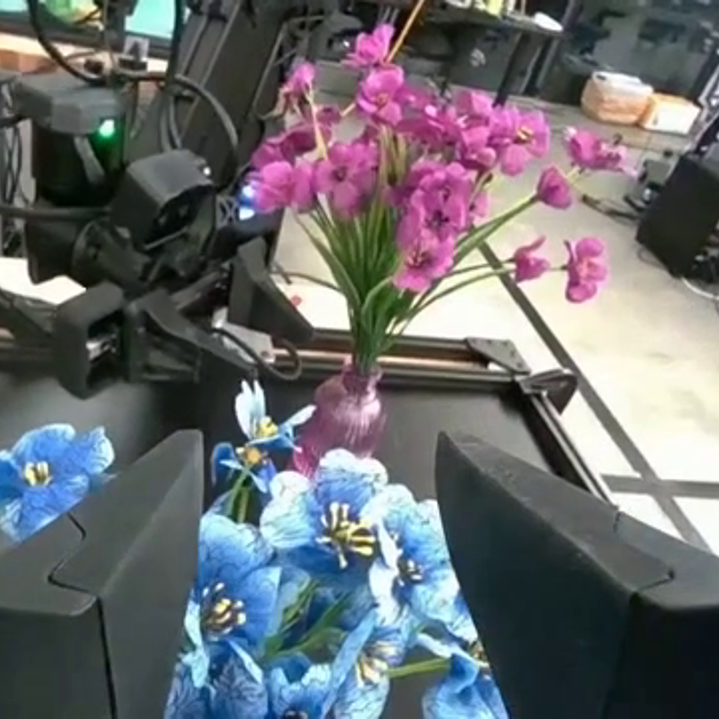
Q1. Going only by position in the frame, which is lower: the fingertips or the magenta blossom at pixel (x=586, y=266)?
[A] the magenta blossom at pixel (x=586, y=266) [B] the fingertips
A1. B

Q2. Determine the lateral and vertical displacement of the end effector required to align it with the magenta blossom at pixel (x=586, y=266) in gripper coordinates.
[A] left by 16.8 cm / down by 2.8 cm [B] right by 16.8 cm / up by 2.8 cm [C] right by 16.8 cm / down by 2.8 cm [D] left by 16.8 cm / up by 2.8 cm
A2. C

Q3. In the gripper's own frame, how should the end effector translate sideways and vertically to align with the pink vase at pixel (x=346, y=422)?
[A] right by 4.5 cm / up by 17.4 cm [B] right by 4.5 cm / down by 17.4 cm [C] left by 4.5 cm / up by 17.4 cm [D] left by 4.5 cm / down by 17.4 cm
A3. B

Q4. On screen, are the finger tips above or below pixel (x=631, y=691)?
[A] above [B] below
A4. A

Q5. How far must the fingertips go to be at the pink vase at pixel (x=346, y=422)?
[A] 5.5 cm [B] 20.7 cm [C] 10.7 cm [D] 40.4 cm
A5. D

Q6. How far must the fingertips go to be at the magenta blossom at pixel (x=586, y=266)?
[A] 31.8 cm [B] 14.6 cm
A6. A

